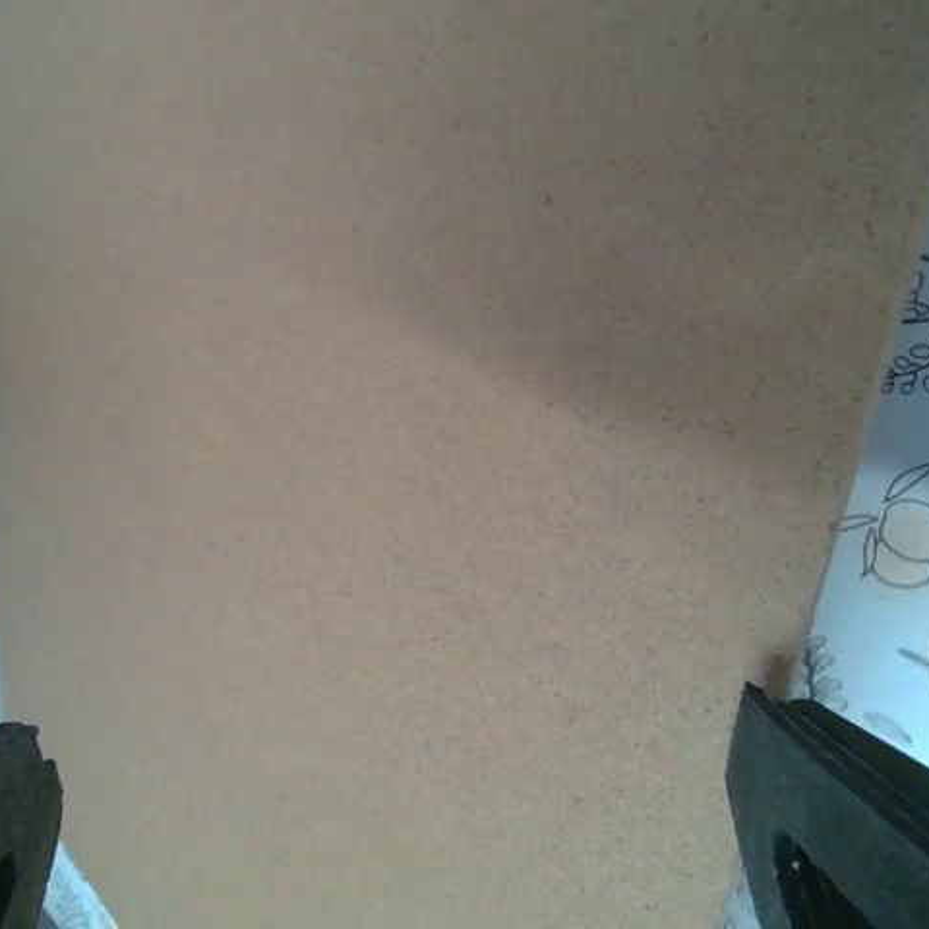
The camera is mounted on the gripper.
[request] How far ahead of your fingertips is the brown cardboard board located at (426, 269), counting only the way the gripper faces (inches)? A rough figure will do.
[reply] 4
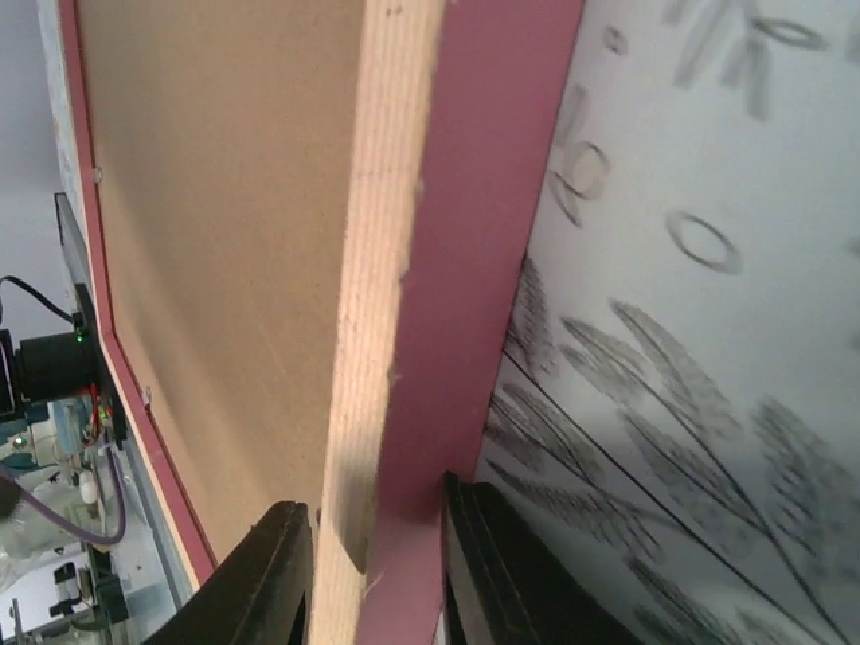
[request] How far ahead of your fingertips is the brown backing board located at (218, 77), counting only the way the gripper faces (inches)? A rough figure will do.
[reply] 4
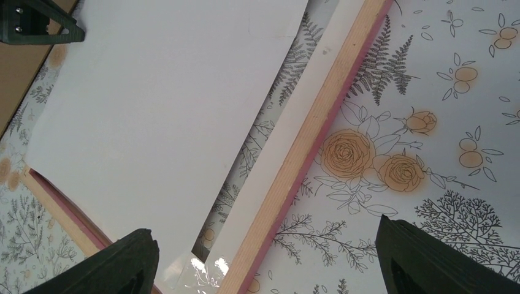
[request] How far ahead of your fingertips is the sheet located at (168, 71), counting only the way the gripper faces (inches)? A rough figure will do.
[reply] 9
